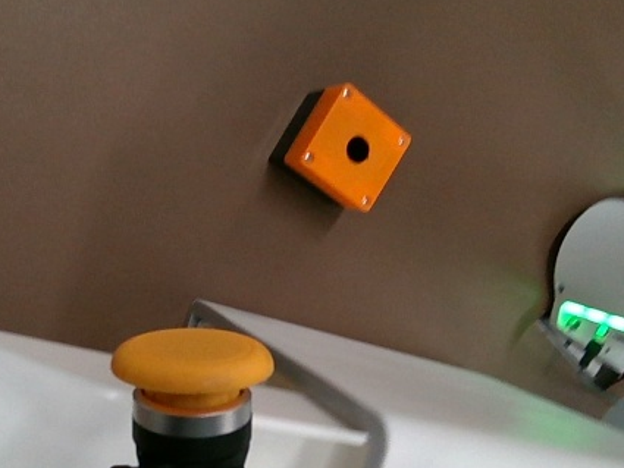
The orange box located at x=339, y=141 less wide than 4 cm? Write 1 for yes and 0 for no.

0

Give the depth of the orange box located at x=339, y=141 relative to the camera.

449 mm

